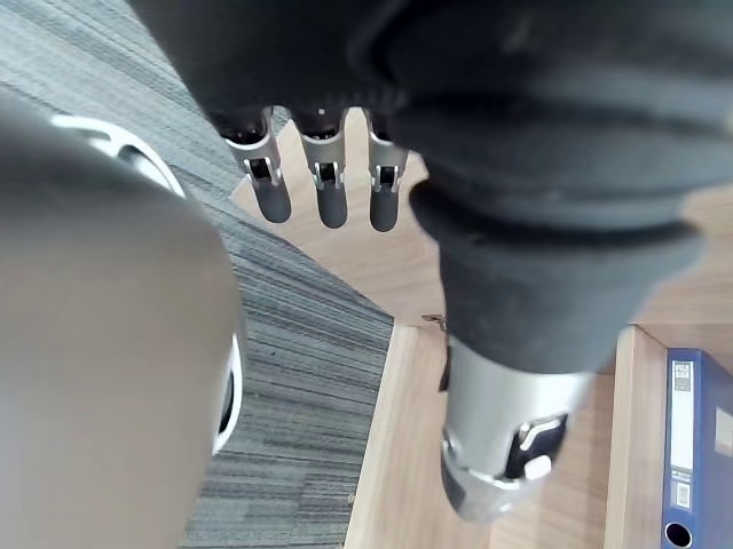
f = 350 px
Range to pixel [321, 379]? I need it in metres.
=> Around 0.674 m.
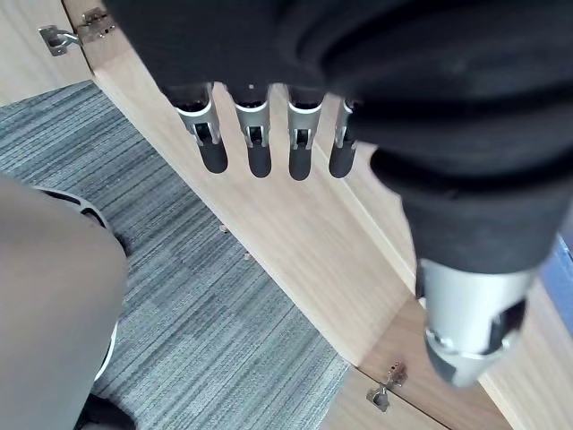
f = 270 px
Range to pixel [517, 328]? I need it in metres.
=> Around 0.048 m.
